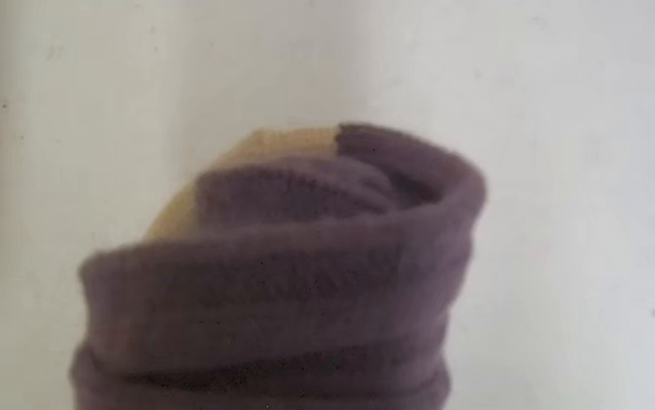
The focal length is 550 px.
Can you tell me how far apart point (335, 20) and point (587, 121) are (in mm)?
49

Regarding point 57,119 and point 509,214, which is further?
point 57,119

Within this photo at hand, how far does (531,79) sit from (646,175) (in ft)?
0.076

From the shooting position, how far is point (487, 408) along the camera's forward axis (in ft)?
0.319

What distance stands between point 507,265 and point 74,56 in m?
0.109

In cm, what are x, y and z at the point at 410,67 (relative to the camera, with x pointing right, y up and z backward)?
(1.5, 2.2, -10.8)

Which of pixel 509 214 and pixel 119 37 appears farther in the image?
pixel 119 37

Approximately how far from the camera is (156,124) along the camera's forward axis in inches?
5.01

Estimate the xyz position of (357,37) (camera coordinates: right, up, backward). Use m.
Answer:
(0.005, 0.028, -0.112)

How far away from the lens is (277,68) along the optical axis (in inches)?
4.64

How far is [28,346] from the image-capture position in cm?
13.7

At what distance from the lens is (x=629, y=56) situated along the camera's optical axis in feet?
0.315

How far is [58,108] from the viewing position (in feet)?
0.453

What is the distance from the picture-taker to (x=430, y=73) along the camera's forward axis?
10.7cm

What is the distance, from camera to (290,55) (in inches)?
4.60

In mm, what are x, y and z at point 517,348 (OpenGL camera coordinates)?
(33, -24, -96)

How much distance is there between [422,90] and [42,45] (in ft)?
0.315

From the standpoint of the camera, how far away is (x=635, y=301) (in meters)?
0.091
